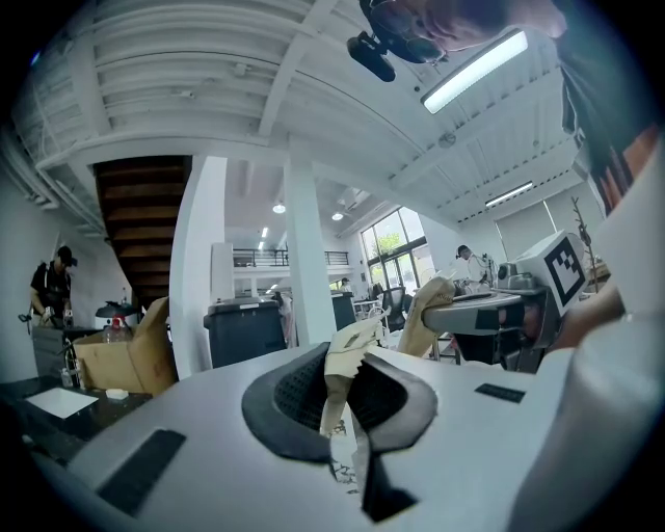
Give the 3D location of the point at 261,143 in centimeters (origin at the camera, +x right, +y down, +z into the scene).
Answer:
(-65.5, -110.5, 113.1)

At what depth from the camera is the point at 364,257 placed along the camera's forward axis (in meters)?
6.821

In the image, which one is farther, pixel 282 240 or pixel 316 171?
pixel 282 240

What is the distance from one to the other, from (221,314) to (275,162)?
1.452 meters

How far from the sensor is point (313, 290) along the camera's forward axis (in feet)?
3.363

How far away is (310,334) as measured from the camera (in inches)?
36.68

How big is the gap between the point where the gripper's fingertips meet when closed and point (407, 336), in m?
0.104

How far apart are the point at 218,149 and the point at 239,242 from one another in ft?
17.809

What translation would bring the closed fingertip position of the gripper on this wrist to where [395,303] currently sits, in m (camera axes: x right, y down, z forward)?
(0.824, 0.464, 1.893)

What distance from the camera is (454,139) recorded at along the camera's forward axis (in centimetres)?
108.3

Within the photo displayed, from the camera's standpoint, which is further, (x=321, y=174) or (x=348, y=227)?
(x=348, y=227)

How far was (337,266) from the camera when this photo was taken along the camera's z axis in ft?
22.913

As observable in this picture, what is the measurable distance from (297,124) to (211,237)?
169.4 centimetres

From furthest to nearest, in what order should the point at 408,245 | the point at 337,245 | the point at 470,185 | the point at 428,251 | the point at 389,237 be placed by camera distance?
1. the point at 337,245
2. the point at 389,237
3. the point at 408,245
4. the point at 428,251
5. the point at 470,185

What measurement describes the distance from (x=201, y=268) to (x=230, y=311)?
2.310 feet

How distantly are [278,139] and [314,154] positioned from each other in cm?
39.4

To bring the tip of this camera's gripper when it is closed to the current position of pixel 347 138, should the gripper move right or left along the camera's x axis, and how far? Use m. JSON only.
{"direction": "right", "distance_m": 0.147}

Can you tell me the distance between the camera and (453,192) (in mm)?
2641

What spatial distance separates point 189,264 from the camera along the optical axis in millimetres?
927

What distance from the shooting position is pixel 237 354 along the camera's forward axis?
0.871 meters

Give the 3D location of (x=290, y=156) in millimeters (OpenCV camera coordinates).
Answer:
(-399, -1011, 1245)

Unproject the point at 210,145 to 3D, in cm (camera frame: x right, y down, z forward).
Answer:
(-108.7, -105.9, 96.0)

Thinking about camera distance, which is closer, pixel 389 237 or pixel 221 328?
pixel 221 328

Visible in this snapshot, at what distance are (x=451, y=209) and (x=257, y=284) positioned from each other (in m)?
6.739

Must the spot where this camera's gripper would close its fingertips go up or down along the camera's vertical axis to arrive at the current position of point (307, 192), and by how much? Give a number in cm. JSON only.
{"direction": "up", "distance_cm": 66.3}

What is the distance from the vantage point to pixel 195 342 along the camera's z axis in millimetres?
864

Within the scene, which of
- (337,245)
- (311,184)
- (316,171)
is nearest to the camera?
(311,184)
